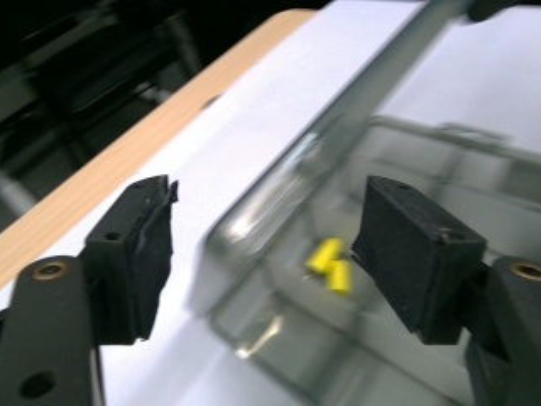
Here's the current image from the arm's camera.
The spot at [338, 43] — depth?
A. 0.793 m
B. 0.445 m

B.

The spot at [528, 95] — depth?
A. 0.332 m
B. 0.656 m
C. 1.300 m
D. 2.573 m

A.

The spot at [540, 163] — depth?
A. 0.235 m
B. 0.109 m
C. 0.051 m

A.

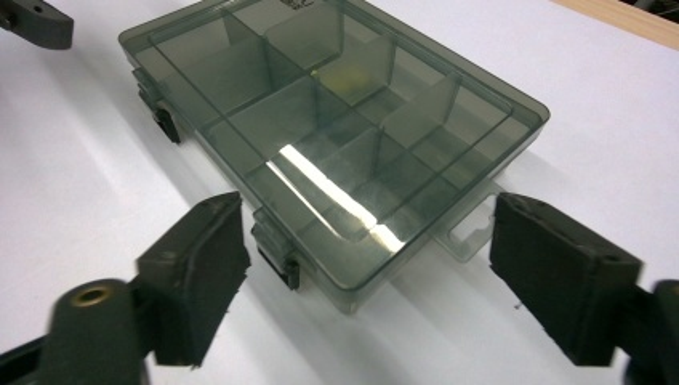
The spot at [130, 303] — depth?
A. 0.114 m
B. 0.029 m
C. 0.058 m

C.

The spot at [349, 263] — depth?
A. 0.036 m
B. 0.067 m
C. 0.123 m
D. 0.228 m

C.

The spot at [122, 37] — depth?
A. 0.065 m
B. 0.197 m
C. 0.113 m
D. 0.037 m

B.

